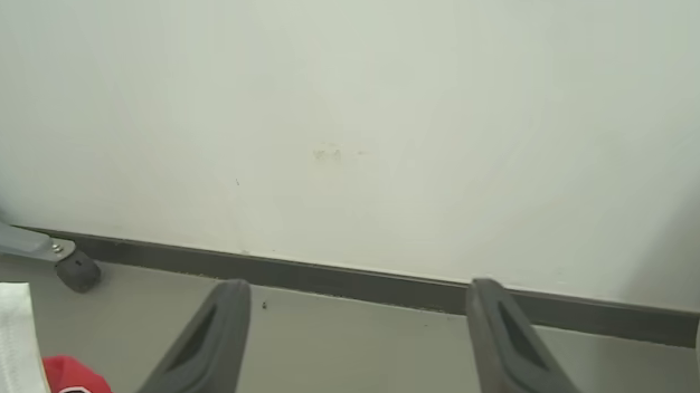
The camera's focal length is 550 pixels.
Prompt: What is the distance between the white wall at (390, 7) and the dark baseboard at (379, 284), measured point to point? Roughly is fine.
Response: That's roughly 0.32m.

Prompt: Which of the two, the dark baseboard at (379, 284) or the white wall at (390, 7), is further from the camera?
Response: The dark baseboard is deeper.

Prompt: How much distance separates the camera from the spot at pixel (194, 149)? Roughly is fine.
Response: Estimated at 0.66m.

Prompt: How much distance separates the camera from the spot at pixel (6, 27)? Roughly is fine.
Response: Roughly 0.66m from the viewpoint.

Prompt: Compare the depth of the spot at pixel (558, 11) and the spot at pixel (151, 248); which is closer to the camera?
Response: the spot at pixel (558, 11)

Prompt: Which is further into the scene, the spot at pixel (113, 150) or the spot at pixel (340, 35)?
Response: That would be the spot at pixel (113, 150).

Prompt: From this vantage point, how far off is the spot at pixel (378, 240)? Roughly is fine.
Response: Approximately 0.63m.

